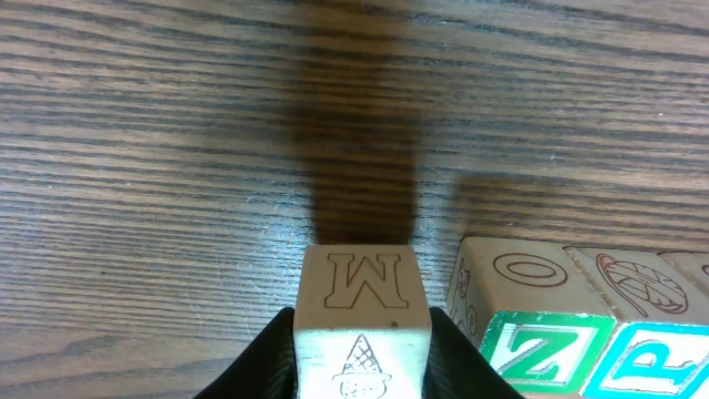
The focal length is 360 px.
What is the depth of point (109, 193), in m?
0.105
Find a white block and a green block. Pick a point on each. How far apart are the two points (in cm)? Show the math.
White block: at (362, 317), depth ~ 8.1 cm
Green block: at (543, 347), depth ~ 8.8 cm
Offset in the image plane ~ 4.6 cm
Depth offset = 8.8 - 8.1 = 0.7 cm
Total distance = sqrt(offset in the image plane**2 + depth offset**2) = sqrt(4.6**2 + 0.7**2) = 4.7 cm
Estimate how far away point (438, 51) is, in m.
0.084
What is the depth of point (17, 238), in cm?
11.3
